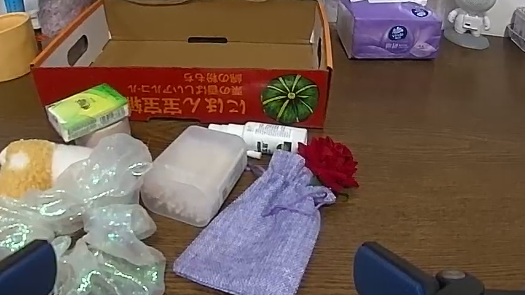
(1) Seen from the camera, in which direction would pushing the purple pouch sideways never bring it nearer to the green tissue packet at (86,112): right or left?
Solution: Right.
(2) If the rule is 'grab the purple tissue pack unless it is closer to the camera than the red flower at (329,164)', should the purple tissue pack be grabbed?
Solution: Yes.
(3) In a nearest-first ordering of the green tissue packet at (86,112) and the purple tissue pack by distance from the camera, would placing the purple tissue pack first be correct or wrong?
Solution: Wrong.
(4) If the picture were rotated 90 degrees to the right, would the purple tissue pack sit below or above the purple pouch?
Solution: Below.
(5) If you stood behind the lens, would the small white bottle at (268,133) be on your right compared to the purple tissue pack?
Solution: No.
